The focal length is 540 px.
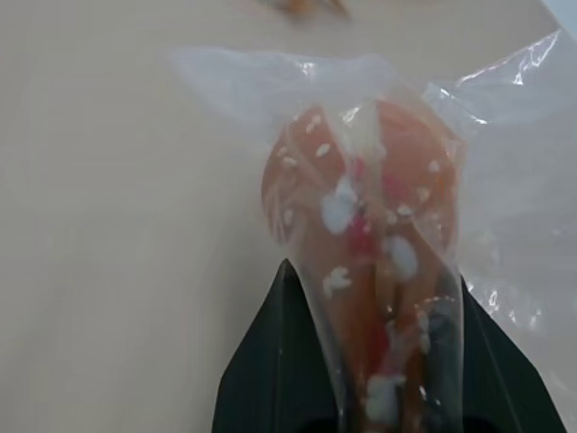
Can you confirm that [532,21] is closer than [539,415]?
No

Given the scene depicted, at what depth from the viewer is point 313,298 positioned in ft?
0.23

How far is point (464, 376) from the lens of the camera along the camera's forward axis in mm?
65

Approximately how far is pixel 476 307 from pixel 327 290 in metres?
0.02

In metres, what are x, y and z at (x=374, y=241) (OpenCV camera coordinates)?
(0.011, 0.003, 0.069)

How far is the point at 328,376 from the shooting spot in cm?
6.4

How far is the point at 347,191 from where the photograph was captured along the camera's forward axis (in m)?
0.07

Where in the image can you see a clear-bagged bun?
[365,207]

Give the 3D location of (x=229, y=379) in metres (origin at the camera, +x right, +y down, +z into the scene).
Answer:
(-0.007, 0.019, 0.065)

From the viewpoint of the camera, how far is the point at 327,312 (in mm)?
68

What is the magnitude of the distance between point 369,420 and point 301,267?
2.1 cm

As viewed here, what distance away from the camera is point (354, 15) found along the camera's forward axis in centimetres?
41.1

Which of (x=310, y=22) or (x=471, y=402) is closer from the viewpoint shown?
(x=471, y=402)

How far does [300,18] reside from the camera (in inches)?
15.88

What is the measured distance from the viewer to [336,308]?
0.07 metres
